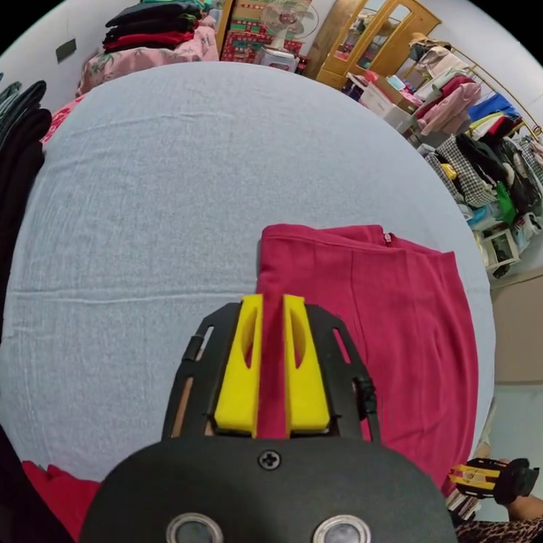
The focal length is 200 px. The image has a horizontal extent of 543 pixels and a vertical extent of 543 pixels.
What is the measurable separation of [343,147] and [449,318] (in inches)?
11.94

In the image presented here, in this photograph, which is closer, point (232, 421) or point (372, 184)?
point (232, 421)

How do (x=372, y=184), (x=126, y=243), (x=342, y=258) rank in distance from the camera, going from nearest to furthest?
(x=126, y=243)
(x=342, y=258)
(x=372, y=184)

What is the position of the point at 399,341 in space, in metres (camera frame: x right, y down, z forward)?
(0.146, 0.075, 0.194)

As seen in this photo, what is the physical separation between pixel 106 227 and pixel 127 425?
0.18 m

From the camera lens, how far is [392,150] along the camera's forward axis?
0.33 m

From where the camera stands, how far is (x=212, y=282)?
0.546ft

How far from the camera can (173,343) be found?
0.471 feet

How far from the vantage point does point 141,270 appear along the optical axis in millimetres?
153

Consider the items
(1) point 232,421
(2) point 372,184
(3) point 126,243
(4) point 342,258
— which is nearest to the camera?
(1) point 232,421

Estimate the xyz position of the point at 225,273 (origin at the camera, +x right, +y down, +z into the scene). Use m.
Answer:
(-0.039, 0.001, 0.172)

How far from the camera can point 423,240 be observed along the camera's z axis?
0.27 metres

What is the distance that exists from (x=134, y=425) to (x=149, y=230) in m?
0.17

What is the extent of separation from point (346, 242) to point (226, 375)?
17.5 cm

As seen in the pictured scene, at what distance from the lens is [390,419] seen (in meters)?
0.17

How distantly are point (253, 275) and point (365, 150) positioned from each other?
0.30 meters

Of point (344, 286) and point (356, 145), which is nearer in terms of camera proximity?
point (344, 286)

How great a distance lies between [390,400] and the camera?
0.572ft

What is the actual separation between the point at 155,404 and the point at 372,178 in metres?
0.38

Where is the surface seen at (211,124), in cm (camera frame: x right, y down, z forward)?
(-7.6, -19.5, 22.5)

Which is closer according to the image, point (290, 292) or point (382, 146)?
point (290, 292)

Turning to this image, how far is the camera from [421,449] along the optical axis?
16.6 cm

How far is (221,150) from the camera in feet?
0.70
